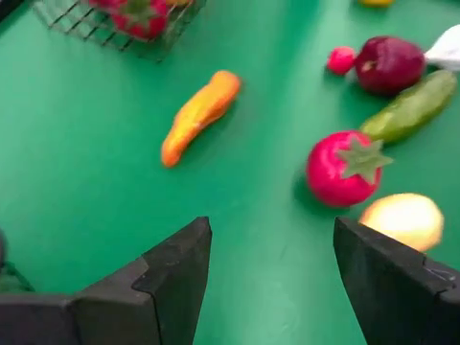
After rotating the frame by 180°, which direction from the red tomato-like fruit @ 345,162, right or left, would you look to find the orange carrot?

right

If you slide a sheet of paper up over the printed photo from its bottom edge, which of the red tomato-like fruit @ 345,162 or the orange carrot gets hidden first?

the red tomato-like fruit

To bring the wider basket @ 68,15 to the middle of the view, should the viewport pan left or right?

left

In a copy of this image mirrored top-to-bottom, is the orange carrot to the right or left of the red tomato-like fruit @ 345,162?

left

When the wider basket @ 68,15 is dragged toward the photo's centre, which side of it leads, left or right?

right

